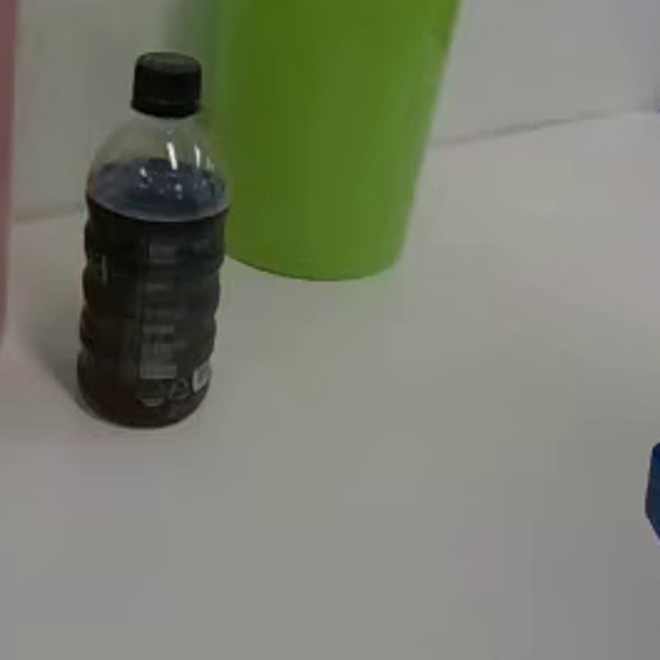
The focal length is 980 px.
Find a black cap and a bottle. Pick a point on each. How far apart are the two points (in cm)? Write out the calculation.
Black cap: at (170, 85), depth ~ 43.2 cm
Bottle: at (155, 207), depth ~ 44.0 cm
Gap across the image ~ 5.4 cm
Depth gap = 44.0 - 43.2 = 0.8 cm
Distance = sqrt(gap across the image**2 + depth gap**2) = sqrt(5.4**2 + 0.8**2) = 5.5 cm
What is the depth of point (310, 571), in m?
0.411
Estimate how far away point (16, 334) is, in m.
0.552
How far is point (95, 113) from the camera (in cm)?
67.1
